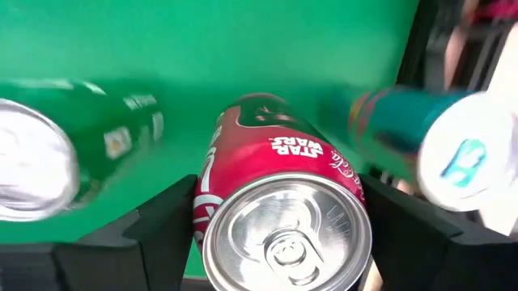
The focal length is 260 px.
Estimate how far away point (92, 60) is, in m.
0.213
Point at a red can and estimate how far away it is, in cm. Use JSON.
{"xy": [279, 213], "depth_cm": 8.4}
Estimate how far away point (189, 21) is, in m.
0.212
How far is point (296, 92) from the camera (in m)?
0.232
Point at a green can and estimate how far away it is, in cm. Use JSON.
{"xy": [48, 162], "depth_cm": 10.8}
